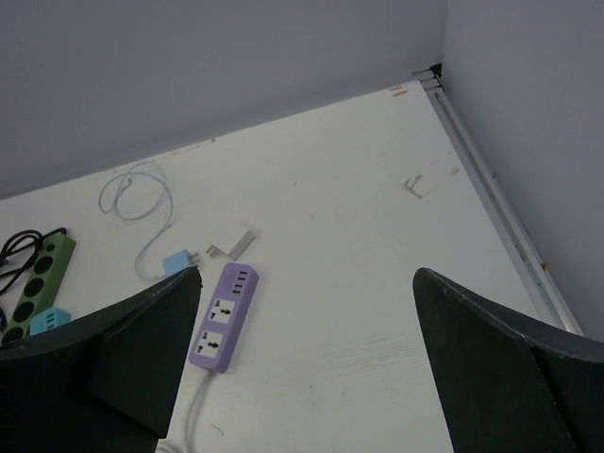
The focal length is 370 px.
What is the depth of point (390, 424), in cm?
44.3
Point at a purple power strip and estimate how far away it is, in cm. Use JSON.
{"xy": [212, 348], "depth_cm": 51.2}
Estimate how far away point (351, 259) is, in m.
0.570
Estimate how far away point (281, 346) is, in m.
0.522
